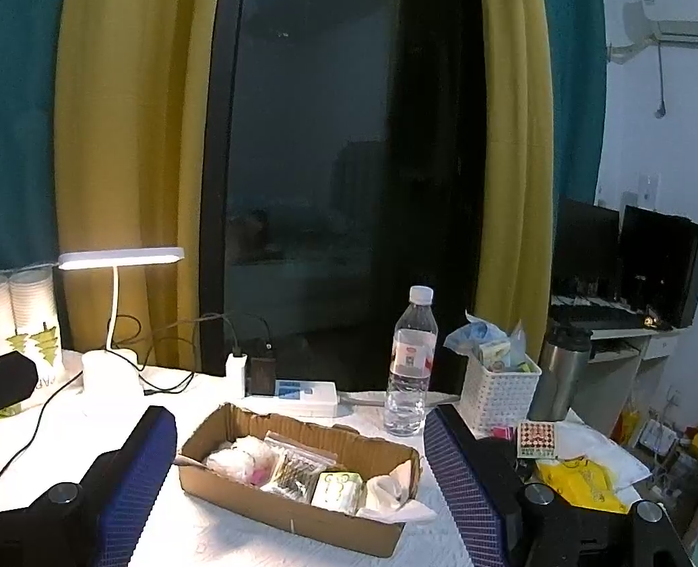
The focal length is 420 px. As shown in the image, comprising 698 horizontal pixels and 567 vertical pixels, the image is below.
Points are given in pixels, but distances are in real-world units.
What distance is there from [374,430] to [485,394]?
0.178 meters

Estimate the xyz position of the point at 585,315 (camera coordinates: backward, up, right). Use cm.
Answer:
(-135.0, -10.8, 87.3)

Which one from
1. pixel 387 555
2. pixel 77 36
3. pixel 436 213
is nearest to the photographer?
pixel 387 555

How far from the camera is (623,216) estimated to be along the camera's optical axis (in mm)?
1623

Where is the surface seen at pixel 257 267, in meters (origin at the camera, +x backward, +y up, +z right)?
(-1.038, 0.043, -0.231)

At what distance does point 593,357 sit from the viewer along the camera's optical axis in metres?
1.289

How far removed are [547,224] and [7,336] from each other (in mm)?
1274

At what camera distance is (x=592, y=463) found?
0.458m

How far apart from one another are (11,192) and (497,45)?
121.7 centimetres

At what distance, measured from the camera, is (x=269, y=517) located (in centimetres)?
39.2

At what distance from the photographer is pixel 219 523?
0.389 meters

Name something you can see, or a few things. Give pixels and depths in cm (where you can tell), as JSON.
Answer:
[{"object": "lit desk lamp", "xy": [117, 262], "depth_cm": 42.6}, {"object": "green-and-white pack", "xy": [339, 487], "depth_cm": 40.0}, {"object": "white tissue", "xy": [390, 491], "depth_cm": 37.9}, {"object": "shallow cardboard box", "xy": [292, 508], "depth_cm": 37.1}, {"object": "white basket", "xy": [498, 390], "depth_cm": 58.3}, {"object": "water bottle", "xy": [410, 370]}]

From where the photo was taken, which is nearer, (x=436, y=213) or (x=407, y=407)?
(x=407, y=407)

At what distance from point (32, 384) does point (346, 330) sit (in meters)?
1.140

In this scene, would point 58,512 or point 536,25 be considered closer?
point 58,512

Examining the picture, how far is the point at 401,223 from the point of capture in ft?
4.066

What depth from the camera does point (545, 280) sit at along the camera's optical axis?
115.1 cm

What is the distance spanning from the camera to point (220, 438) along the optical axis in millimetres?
506
